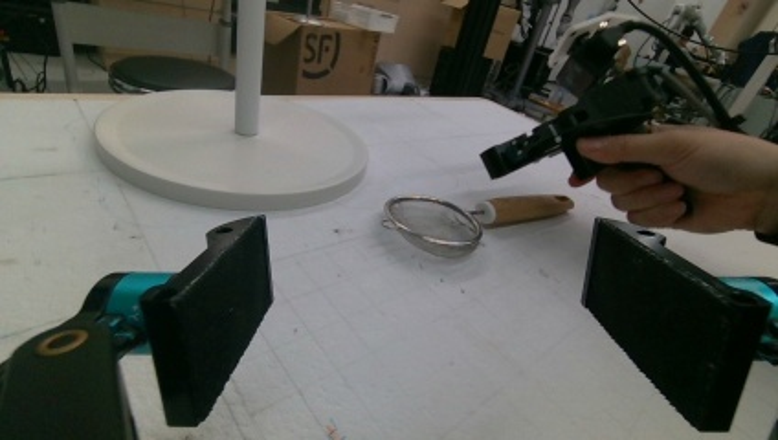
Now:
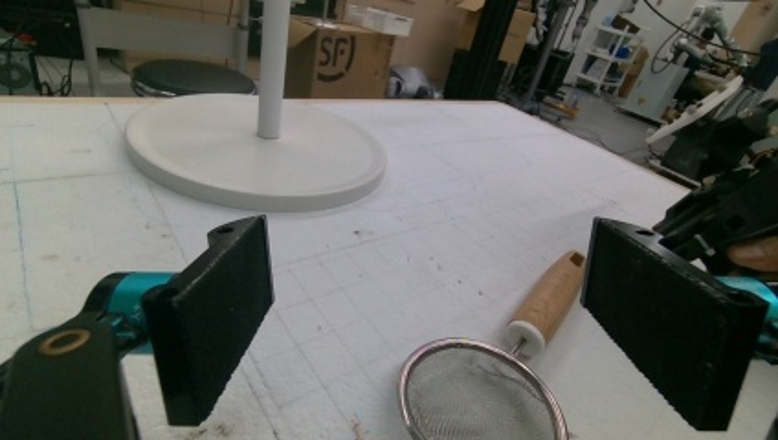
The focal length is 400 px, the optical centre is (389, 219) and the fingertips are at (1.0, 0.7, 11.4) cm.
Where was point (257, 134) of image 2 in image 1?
[234, 131]
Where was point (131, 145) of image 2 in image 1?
[100, 143]
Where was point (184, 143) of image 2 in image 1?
[156, 141]
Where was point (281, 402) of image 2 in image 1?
[253, 409]
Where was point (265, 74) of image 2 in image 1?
[241, 70]
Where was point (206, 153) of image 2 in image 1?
[180, 150]
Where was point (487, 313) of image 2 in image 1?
[469, 312]
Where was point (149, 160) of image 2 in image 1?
[119, 158]
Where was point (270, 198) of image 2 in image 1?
[247, 197]
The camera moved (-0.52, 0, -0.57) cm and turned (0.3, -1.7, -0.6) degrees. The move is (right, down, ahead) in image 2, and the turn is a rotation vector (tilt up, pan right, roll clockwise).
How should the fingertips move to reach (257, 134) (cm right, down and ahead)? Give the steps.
In image 1: (234, 131)
Lens distortion: small
With the camera's turn undone = (234, 131) rotated by (-0.3, 1.7, 0.6) degrees = (249, 133)
Disparity in x = 249 - 257 = -8 px, too small to triangulate
Estimated depth ≈ 34.0 cm
Right of the camera = (x - centre x) · depth / focal length = (257 - 389) · 34.0 / 400 = -11.2 cm
Down from the camera = (y - centre y) · depth / focal length = (134 - 219) · 34.0 / 400 = -7.2 cm
From the fingertips = (right, down, depth) - fingertips = (-11.2, -7.2, 34.0) - (1.0, 0.7, 11.4) = (-12.2, -7.9, 22.6) cm
Would the fingertips close on that exact spot? no
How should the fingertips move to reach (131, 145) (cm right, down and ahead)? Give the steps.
In image 1: (100, 143)
Lens distortion: small, but the shift is too small to rely on once the turn is undone
Estimated depth ≈ 27.9 cm
Right of the camera ≈ -18.2 cm
Down from the camera ≈ -5.2 cm
From the fingertips = (right, down, depth) - fingertips = (-18.2, -5.2, 27.9) - (1.0, 0.7, 11.4) = (-19.2, -5.9, 16.5) cm
Would the fingertips close on that exact spot? no
